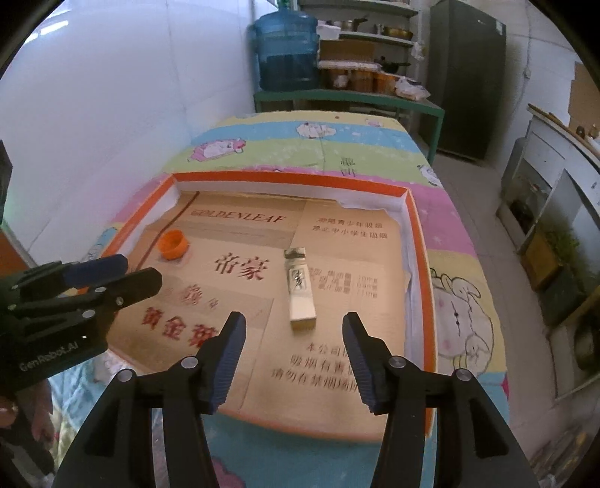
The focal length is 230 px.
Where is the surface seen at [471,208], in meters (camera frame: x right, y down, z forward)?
(1.063, -0.292, 1.087)

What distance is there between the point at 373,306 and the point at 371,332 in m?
0.021

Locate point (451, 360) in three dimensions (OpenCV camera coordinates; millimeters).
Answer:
(118, 80, 134)

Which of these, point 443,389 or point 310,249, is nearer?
point 443,389

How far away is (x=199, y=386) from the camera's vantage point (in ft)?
0.221

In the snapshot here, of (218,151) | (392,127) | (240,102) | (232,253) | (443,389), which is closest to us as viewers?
(443,389)

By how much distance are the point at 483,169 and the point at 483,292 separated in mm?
2129

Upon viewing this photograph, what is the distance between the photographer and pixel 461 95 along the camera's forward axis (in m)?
1.125

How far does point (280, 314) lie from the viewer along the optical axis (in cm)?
16.8

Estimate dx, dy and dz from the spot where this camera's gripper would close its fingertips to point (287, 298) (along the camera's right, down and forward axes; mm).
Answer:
(-8, -4, 47)

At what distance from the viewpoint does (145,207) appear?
234 millimetres

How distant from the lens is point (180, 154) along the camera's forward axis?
1.338 ft

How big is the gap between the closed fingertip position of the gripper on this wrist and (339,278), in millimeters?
68

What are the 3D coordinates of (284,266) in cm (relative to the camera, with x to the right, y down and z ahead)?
(-1.0, 0.8, 19.5)

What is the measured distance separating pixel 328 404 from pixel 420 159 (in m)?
0.405

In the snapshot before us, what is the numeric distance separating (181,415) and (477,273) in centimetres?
26.0

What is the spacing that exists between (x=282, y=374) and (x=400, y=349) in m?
0.085

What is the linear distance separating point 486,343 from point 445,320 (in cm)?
4.9

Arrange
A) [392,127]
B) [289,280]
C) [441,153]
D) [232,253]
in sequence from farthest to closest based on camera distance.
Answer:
[441,153] > [392,127] > [232,253] > [289,280]

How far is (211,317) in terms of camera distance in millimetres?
168

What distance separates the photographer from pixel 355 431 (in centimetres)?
11.1

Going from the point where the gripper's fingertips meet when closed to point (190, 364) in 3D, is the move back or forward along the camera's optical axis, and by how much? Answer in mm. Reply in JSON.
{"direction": "back", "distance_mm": 56}

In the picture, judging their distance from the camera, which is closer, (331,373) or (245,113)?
(331,373)

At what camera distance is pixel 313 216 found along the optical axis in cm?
23.9

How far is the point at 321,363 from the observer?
0.474ft

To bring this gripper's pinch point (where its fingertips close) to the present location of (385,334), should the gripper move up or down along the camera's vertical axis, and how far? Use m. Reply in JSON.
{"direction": "down", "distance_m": 0.020}
